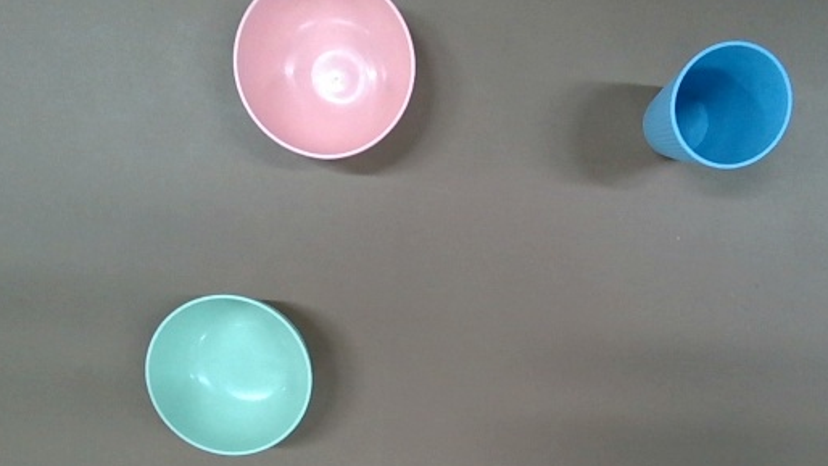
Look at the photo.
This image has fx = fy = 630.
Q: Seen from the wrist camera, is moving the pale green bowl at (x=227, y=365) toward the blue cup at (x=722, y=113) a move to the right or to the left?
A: right
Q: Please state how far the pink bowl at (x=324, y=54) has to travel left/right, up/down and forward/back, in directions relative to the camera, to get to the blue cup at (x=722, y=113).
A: 318 mm to the right; 50 mm down; 7 mm back
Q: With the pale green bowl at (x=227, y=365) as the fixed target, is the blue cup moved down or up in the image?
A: down
